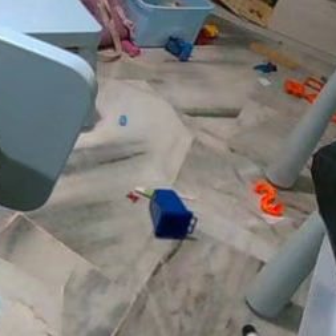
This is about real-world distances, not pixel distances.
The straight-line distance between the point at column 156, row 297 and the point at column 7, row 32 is 75.6 cm.
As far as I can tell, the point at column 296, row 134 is 139.6 cm from the camera.
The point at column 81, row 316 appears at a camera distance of 102.8 cm.
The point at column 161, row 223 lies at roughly 120.6 cm from the camera.
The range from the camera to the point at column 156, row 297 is 111.4 cm.
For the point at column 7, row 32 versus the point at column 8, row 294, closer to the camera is the point at column 7, row 32.
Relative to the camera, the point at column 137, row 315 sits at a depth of 107.2 cm.
